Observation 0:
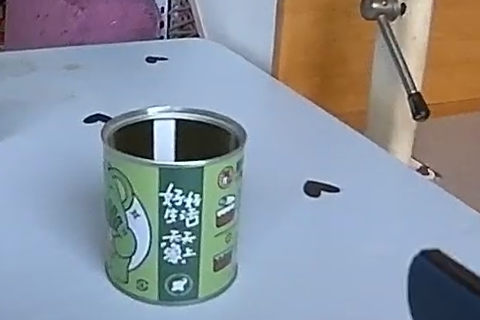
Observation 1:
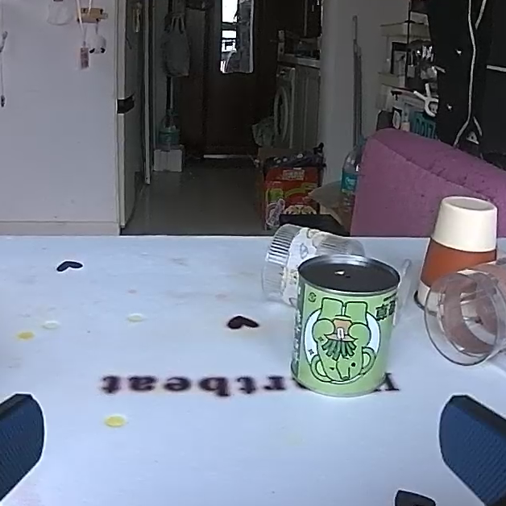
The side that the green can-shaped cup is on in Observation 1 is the right.
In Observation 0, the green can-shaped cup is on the left.
